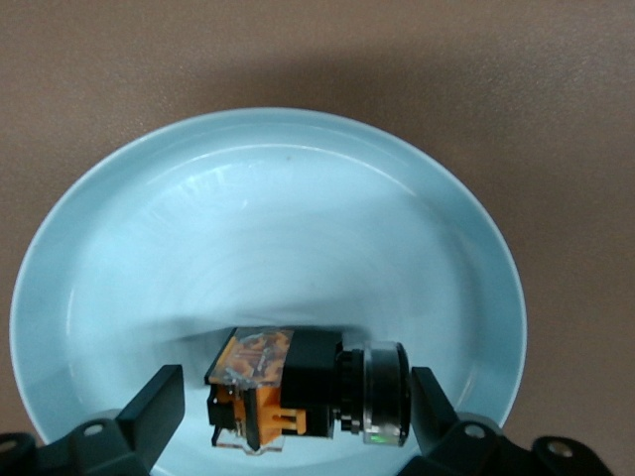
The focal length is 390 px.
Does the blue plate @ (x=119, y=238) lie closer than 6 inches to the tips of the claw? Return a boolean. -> True
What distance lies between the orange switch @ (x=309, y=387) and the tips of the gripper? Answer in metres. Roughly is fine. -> 0.04 metres
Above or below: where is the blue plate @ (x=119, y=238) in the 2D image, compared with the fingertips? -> Above
